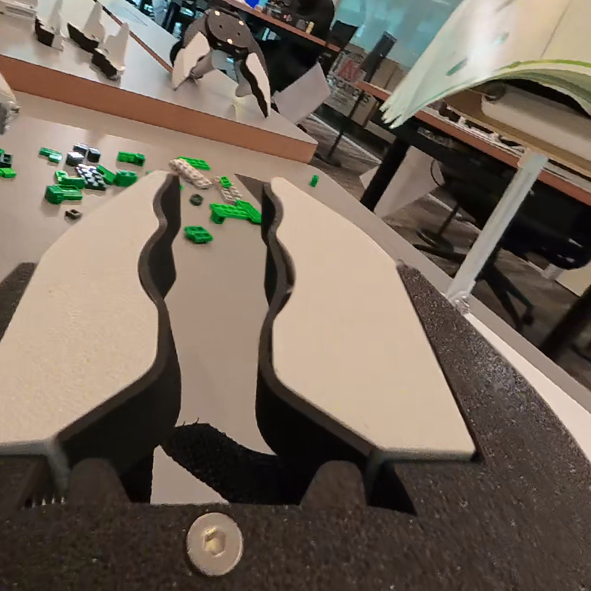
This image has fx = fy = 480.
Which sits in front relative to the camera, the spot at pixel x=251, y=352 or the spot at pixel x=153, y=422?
the spot at pixel x=153, y=422
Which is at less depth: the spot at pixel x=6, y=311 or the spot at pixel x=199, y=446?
the spot at pixel x=6, y=311
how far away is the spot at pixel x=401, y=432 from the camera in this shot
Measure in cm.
7.2 cm
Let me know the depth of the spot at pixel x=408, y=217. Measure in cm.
344.0 cm
